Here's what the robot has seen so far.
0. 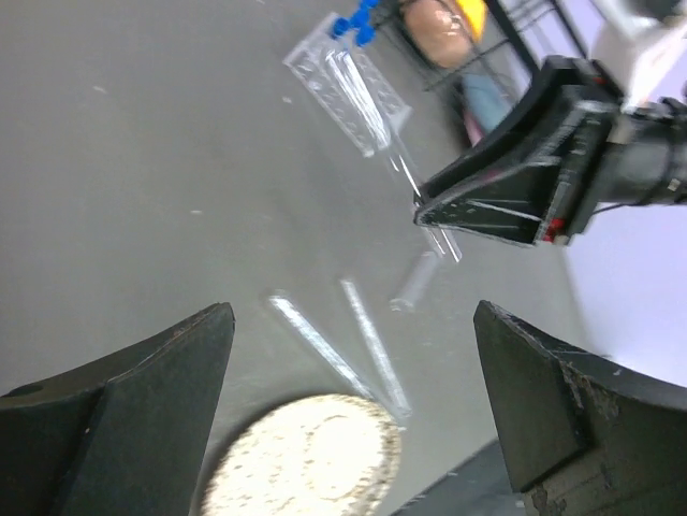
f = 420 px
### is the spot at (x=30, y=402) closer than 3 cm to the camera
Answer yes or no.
no

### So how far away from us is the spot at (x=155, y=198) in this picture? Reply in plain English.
Around 30.1 cm.

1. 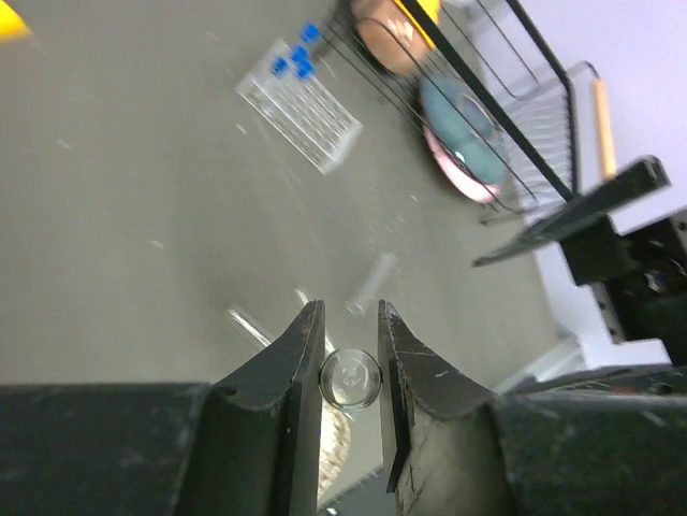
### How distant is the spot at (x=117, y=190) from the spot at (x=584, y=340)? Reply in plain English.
Close to 86.8 cm.

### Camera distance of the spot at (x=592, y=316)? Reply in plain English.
I'd say 83.0 cm.

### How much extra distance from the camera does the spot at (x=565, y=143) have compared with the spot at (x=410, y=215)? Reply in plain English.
12.9 cm farther.

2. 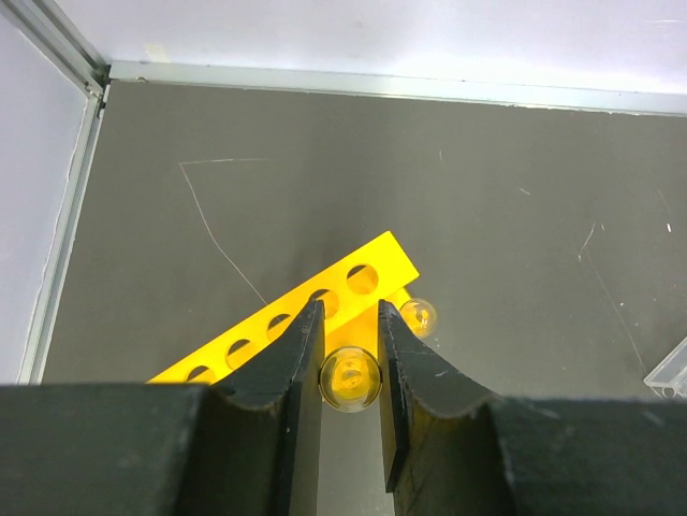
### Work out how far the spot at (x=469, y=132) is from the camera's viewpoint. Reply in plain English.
It's about 41.4 cm away.

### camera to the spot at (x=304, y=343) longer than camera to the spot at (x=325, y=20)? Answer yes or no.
no

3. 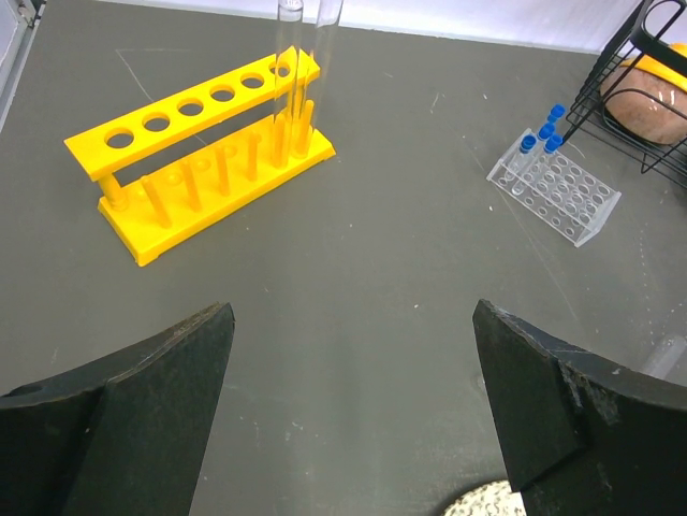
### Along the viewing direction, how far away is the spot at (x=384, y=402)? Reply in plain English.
It's roughly 36.3 cm from the lens.

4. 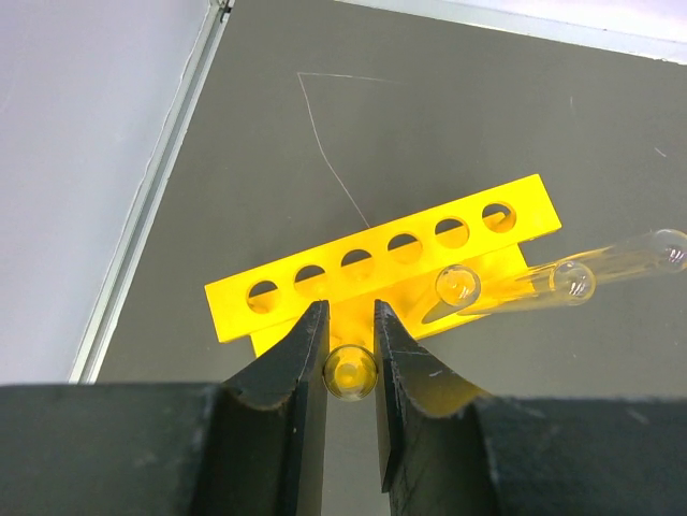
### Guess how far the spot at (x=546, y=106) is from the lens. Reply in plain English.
Approximately 37.9 cm.

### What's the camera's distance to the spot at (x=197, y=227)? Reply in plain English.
The spot at (x=197, y=227) sits about 37.7 cm away.

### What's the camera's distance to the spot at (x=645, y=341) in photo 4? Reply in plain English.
The spot at (x=645, y=341) in photo 4 sits about 33.0 cm away.

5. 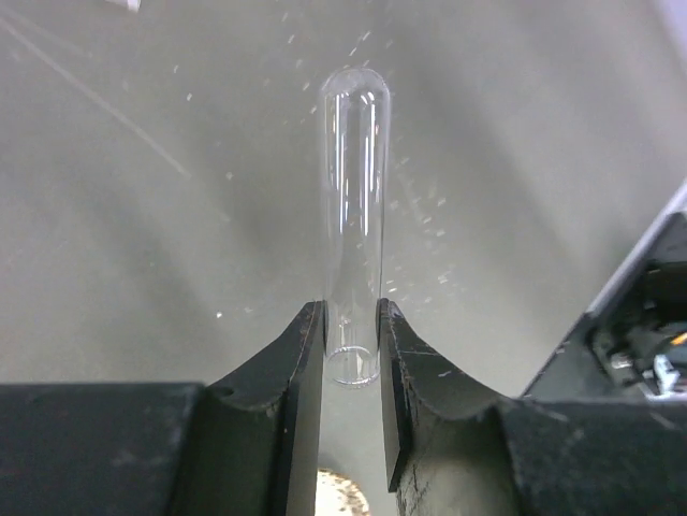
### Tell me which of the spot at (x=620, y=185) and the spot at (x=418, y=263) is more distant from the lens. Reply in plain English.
The spot at (x=620, y=185) is the farther one.

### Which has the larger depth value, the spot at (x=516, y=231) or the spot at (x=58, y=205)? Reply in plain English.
It would be the spot at (x=516, y=231).

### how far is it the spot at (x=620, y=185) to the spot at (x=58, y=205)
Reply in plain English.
Close to 44.7 cm.

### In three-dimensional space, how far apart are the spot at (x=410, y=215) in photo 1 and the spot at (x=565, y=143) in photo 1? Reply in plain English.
I'd say 34.9 cm.

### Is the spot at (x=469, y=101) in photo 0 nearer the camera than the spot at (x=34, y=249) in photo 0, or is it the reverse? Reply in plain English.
The spot at (x=34, y=249) in photo 0, by the look of it.

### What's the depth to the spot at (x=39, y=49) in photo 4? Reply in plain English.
Depth: 29.2 cm.

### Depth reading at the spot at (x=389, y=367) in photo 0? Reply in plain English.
Around 41.7 cm.

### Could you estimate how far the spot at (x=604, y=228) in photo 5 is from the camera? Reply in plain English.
Somewhere near 38.0 cm.

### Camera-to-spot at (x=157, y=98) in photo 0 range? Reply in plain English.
Somewhere near 32.0 cm.

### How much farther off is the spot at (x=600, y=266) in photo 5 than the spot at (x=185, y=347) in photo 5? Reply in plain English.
By about 15.2 cm.

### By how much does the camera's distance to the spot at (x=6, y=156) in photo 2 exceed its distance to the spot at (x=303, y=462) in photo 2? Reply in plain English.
Estimated 29.4 cm.

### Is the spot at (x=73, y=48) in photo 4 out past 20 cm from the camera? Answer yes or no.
yes

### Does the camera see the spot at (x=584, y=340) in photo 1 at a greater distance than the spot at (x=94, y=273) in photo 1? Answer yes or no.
yes

